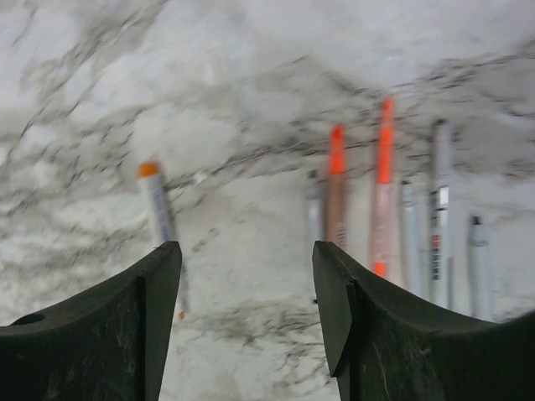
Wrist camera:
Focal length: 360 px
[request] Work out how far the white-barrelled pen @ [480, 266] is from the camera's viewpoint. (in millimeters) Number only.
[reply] 215
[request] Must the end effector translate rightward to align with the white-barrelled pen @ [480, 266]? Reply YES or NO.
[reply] YES
